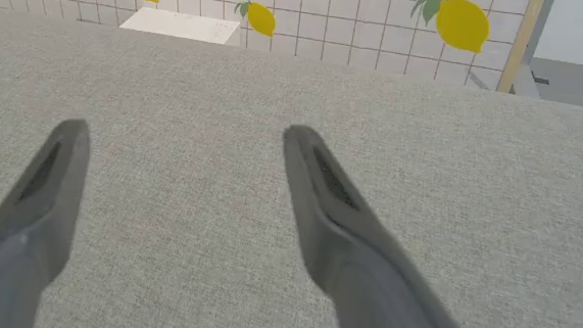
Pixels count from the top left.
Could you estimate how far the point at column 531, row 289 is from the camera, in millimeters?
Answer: 270
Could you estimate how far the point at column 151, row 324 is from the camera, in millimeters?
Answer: 224
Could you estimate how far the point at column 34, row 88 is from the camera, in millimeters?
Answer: 344
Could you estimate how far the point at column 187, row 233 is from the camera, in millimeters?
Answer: 262
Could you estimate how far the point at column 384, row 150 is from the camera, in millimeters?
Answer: 334
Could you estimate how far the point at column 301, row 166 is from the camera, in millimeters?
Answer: 100
